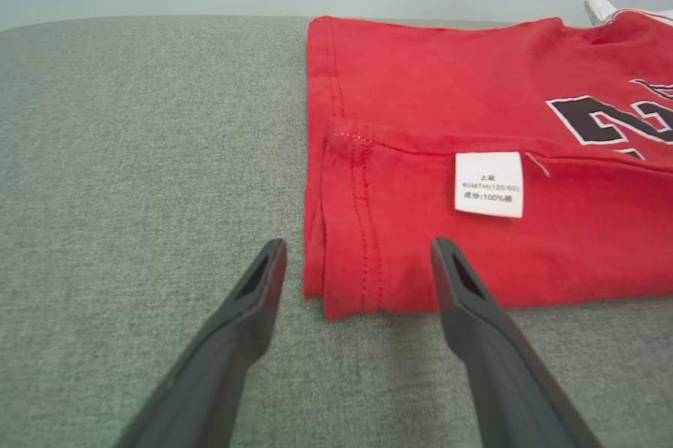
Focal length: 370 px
What are the camera-frame x, y, z coordinates of the white label, in inches? The axes are x forward, y right, z down.
=> [5.5, 2.1, -0.6]
